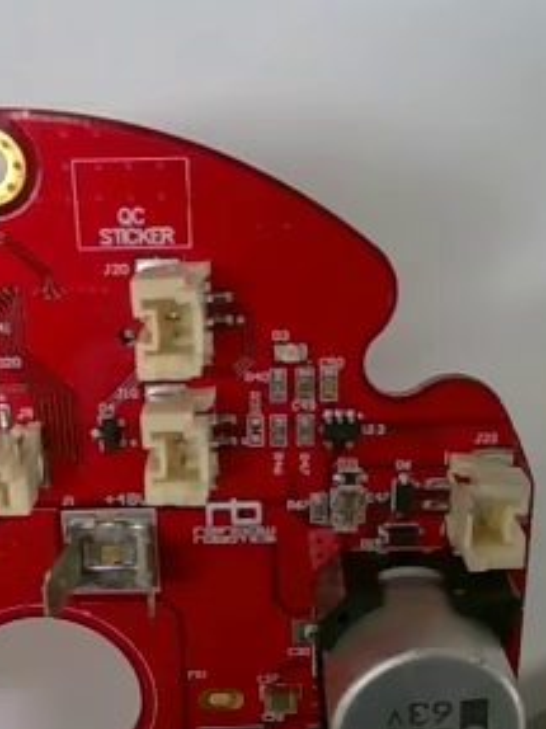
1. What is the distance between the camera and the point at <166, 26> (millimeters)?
Approximately 121 millimeters.
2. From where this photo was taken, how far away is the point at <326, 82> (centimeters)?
12.5 centimeters from the camera.
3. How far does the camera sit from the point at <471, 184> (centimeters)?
I'd estimate 13.1 centimeters.
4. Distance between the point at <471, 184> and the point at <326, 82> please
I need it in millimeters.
Looks like 23 millimeters.
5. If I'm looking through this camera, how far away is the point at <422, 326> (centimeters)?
Approximately 13.5 centimeters.
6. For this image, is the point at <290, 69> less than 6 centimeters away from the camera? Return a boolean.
false
